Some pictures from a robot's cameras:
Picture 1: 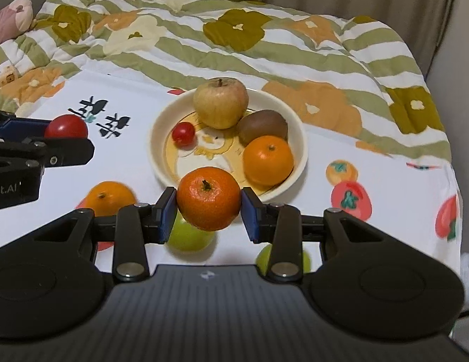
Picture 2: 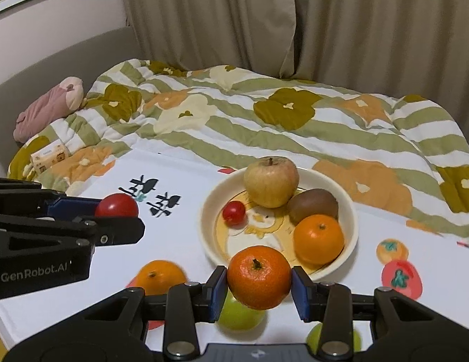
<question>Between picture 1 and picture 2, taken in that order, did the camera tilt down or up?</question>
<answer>up</answer>
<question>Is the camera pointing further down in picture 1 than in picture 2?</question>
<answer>yes</answer>
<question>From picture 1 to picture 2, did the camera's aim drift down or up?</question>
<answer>up</answer>
